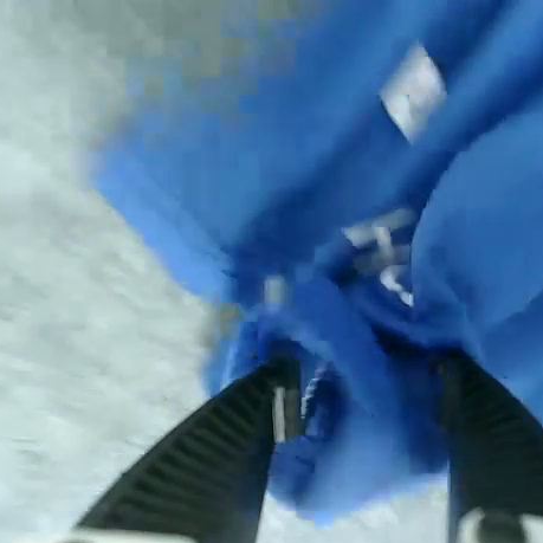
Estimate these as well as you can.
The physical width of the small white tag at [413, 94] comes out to 12 mm.
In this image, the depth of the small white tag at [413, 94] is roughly 122 mm.
